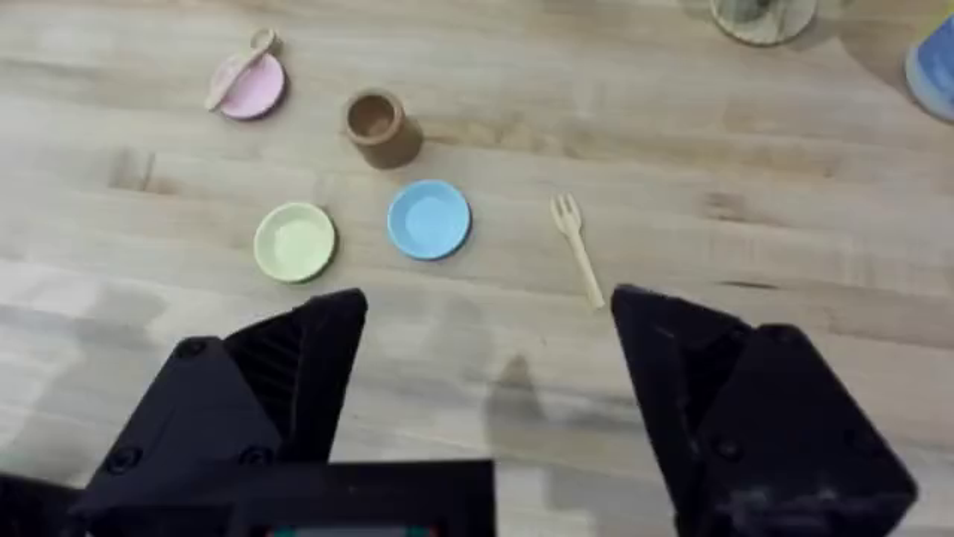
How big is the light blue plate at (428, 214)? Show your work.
Real size ≈ 7.9 cm
Edges: (388, 220), (470, 220)
Size in pixels = 470 - 388 = 82 px
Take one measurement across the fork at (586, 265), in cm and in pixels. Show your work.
Real size ≈ 11.1 cm
Edges: (559, 196), (603, 306)
Size in pixels = sqrt((603 - 559)^2 + (306 - 196)^2) = 118 px
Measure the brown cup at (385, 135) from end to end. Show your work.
Real size ≈ 7.8 cm
Edges: (355, 95), (406, 163)
Size in pixels = sqrt((406 - 355)^2 + (163 - 95)^2) = 85 px
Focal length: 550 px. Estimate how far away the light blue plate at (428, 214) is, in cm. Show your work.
Distance = focal length * real size / size in pixels = 550 * 7.9 / 82 = 53.0 cm
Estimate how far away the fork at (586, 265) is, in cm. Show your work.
Distance = focal length * real size / size in pixels = 550 * 11.1 / 118 = 51.7 cm
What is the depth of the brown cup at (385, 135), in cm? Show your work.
Distance = focal length * real size / size in pixels = 550 * 7.8 / 85 = 50.5 cm
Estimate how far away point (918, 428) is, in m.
0.443
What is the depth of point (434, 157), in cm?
54.4
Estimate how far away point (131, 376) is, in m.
0.520
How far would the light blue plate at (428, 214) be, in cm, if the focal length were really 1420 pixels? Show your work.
Distance = focal length * real size / size in pixels = 1420 * 7.9 / 82 = 136.8 cm
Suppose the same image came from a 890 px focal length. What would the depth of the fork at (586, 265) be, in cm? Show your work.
Distance = focal length * real size / size in pixels = 890 * 11.1 / 118 = 83.7 cm
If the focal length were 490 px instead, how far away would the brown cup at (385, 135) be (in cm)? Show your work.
Distance = focal length * real size / size in pixels = 490 * 7.8 / 85 = 45.0 cm
